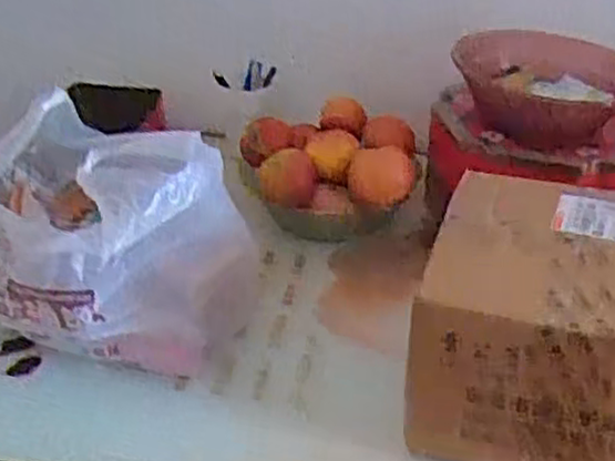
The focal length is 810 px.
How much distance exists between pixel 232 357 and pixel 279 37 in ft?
1.783

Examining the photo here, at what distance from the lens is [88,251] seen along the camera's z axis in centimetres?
70.0

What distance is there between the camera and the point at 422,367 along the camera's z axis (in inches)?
25.26

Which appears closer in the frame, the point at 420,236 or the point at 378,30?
the point at 420,236

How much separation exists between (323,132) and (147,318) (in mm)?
422

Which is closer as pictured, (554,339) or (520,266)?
(554,339)

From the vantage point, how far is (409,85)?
126.4cm

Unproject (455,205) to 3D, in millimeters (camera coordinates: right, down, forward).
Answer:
(135, -23, 727)

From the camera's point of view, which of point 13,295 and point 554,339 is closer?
point 554,339

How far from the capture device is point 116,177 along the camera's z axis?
73.0cm

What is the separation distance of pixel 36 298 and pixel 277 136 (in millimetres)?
404

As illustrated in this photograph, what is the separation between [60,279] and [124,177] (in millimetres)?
105

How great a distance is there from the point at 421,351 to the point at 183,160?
281 millimetres

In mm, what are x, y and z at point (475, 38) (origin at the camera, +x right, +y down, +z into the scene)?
(223, -255, 1069)

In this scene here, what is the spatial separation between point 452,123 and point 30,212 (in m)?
0.494

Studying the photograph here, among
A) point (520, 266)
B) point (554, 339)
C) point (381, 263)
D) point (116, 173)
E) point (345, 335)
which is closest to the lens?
point (554, 339)

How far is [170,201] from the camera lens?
723mm

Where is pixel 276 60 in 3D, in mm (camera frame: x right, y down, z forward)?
(-45, -252, 1218)

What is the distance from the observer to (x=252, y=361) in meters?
0.809

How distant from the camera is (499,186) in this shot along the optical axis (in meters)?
0.764

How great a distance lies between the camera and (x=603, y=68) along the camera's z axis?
44.55 inches

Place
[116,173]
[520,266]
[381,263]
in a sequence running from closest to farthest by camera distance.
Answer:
1. [520,266]
2. [116,173]
3. [381,263]

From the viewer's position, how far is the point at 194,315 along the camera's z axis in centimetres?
79.6
